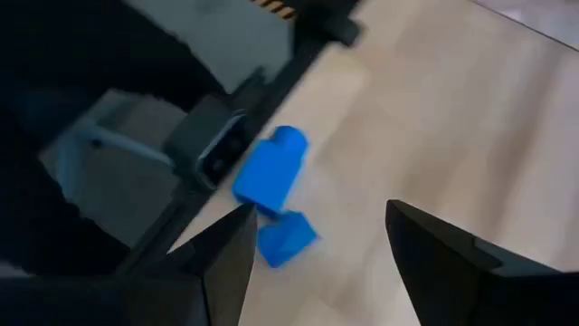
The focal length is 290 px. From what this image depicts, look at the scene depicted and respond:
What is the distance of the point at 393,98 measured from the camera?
23.5 centimetres

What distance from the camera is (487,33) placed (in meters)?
0.27

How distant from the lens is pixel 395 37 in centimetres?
25.6

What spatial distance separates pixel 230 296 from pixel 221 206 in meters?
0.12

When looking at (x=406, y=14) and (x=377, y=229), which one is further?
(x=406, y=14)

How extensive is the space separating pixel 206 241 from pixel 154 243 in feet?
0.43

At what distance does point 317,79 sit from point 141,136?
0.14 m

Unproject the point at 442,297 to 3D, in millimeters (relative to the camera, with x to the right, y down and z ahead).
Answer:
(37, 32, 70)

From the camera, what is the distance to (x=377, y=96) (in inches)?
9.24

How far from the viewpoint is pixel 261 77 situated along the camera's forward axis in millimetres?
234

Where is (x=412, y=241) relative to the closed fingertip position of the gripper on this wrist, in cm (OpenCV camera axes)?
(2.5, 0.3, -2.5)

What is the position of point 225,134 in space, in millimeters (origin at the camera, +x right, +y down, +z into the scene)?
(-36, -17, 163)

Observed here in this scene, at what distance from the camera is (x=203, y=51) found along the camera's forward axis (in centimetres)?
24.1

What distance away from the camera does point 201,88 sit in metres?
0.23

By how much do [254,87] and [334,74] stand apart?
0.07 m

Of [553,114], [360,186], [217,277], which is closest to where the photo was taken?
[217,277]

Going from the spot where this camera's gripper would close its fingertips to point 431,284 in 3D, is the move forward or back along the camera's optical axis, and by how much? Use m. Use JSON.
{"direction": "back", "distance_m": 0.035}

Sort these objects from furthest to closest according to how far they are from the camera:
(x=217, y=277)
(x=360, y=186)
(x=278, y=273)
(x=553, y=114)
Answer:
1. (x=553, y=114)
2. (x=360, y=186)
3. (x=278, y=273)
4. (x=217, y=277)

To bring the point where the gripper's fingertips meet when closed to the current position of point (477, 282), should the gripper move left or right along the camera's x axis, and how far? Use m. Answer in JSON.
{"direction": "right", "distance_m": 0.027}

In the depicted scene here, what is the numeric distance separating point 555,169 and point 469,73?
0.325ft

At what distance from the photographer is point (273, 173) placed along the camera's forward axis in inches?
6.94

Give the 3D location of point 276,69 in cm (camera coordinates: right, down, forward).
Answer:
(-1.1, -7.7, 23.7)

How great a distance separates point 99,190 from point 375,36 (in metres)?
0.25

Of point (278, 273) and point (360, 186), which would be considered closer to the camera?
point (278, 273)

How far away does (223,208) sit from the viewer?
0.638 feet

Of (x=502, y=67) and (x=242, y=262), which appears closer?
(x=242, y=262)

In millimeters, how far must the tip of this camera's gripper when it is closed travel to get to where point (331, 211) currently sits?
94
